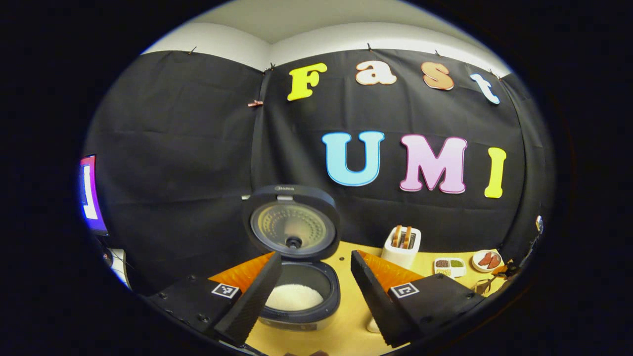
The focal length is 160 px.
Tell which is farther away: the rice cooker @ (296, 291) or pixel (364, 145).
It's pixel (364, 145).
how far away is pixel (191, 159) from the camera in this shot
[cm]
It's roughly 65.8 cm from the lens.
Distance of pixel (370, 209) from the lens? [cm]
Pixel (370, 209) sits about 72.9 cm away.
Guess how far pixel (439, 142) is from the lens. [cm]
I'd say 55.2 cm.
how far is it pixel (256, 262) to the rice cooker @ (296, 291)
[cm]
I get 35.6 cm.
